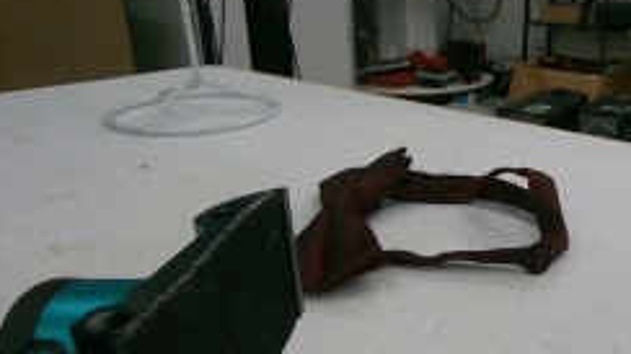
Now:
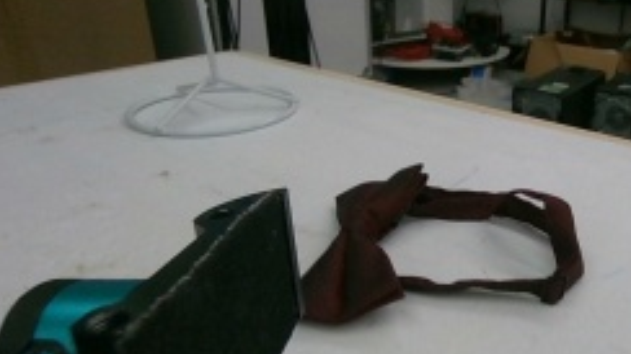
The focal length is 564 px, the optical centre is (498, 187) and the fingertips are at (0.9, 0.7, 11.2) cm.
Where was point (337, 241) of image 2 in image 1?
[319, 216]
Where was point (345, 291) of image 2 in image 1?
[328, 261]
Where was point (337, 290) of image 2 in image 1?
[319, 260]
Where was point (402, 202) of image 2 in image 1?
[384, 183]
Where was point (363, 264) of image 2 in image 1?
[345, 235]
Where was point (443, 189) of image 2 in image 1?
[427, 174]
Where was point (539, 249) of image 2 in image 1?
[523, 227]
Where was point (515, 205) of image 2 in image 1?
[499, 187]
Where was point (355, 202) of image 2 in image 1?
[338, 184]
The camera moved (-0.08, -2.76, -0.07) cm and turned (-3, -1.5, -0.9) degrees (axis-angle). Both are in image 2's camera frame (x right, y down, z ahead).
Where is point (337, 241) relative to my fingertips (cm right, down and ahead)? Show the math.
Same point in image 1: (319, 216)
Lens distortion: small
With the camera's turn undone = (319, 216) rotated by (3, 1.5, 0.9) degrees = (335, 184)
Parallax in y = 184 - 241 = -57 px
Pixels from centre = 184 - 187 = -3 px
Depth = (focal length * move down - pixels from centre * move ahead) / parallax = (564 * (-2.76) - (-3) * (-0.07)) / (-57) = (-1556.64 - 0.21) / (-57) = -1556.85 / (-57) = 27.3 cm
Right of the camera = (x - centre x) * depth / focal length = (337 - 498) * 27.3 / 564 = -7.8 cm
Down from the camera = (y - centre y) * depth / focal length = (241 - 187) * 27.3 / 564 = 2.6 cm
From the fingertips = (right, down, depth) - fingertips = (-7.8, 2.6, 27.3) - (0.9, 0.7, 11.2) = (-8.7, 1.9, 16.1) cm
Would the fingertips close on that exact spot? no
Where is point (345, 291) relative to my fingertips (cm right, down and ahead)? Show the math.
Same point in image 1: (328, 261)
Lens distortion: small
With the camera's turn undone = (328, 261) rotated by (3, 1.5, 0.9) degrees = (344, 228)
Parallax in y = 228 - 291 = -63 px
Pixels from centre = 228 - 187 = 41 px
Depth = (focal length * move down - pixels from centre * move ahead) / parallax = (564 * (-2.76) - 41 * (-0.07)) / (-63) = (-1556.64 - (-2.87)) / (-63) = -1553.77 / (-63) = 24.7 cm
Right of the camera = (x - centre x) * depth / focal length = (345 - 498) * 24.7 / 564 = -6.7 cm
Down from the camera = (y - centre y) * depth / focal length = (291 - 187) * 24.7 / 564 = 4.6 cm
From the fingertips = (right, down, depth) - fingertips = (-6.7, 4.6, 24.7) - (0.9, 0.7, 11.2) = (-7.6, 3.9, 13.5) cm
Would the fingertips close on that exact spot? no
